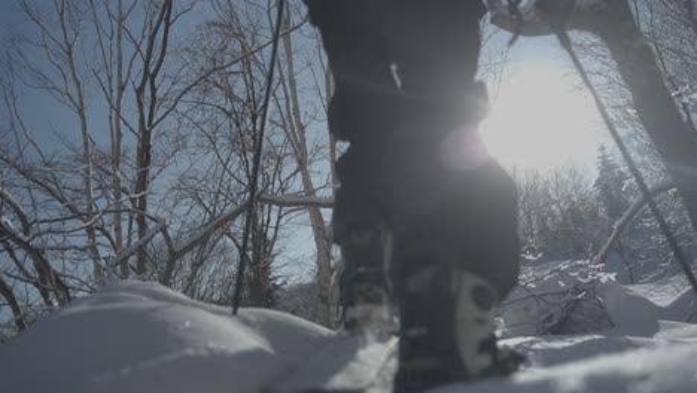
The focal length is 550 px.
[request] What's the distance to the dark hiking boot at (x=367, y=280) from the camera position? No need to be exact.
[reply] 1.8 meters
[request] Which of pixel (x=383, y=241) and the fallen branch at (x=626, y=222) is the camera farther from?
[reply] The fallen branch at (x=626, y=222)
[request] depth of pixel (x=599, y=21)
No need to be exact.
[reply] 4.4 meters
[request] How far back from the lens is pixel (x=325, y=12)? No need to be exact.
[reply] 2.0 meters
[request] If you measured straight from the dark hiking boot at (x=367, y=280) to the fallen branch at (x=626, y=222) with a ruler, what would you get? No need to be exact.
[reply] 3.8 meters
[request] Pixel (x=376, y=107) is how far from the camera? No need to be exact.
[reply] 1.9 meters
